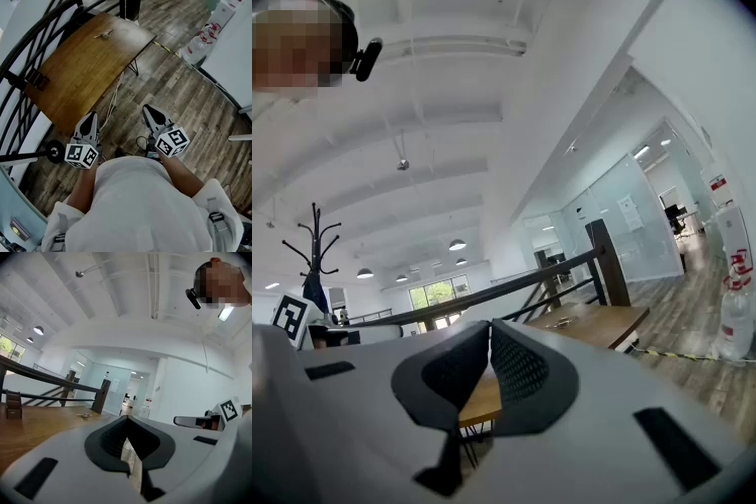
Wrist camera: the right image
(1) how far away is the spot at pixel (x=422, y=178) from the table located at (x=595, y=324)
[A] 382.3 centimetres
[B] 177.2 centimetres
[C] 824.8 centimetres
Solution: A
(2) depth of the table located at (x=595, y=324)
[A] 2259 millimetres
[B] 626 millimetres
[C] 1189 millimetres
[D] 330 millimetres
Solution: B
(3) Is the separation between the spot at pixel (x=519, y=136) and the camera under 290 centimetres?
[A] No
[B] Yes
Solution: B
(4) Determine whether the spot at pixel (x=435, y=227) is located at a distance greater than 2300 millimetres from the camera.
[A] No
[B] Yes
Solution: B
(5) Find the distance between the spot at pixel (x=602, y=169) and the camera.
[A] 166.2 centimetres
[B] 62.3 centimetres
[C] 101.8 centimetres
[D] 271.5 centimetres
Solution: D
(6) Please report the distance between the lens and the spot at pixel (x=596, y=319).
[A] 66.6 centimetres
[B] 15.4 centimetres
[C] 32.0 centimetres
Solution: A
